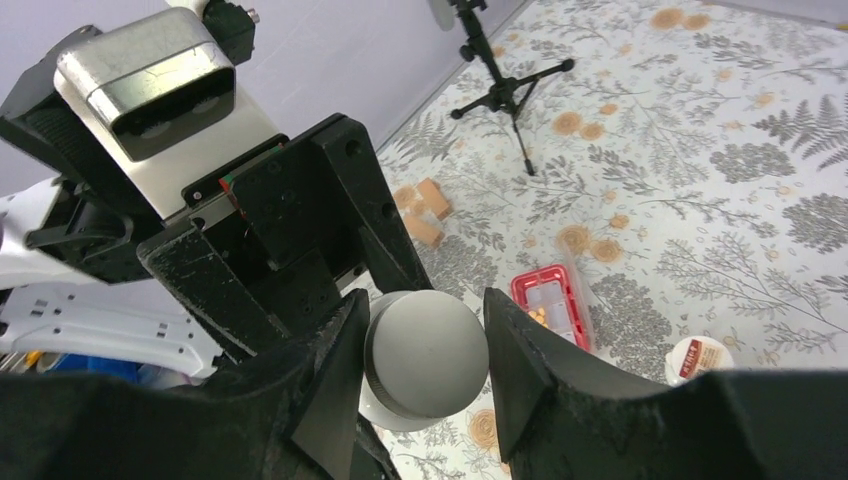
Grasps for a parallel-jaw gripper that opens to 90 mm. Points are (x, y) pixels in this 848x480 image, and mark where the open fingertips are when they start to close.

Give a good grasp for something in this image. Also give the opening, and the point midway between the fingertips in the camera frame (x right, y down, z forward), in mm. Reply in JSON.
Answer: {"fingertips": [[545, 309], [583, 266]], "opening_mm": 66, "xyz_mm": [156, 49, 492]}

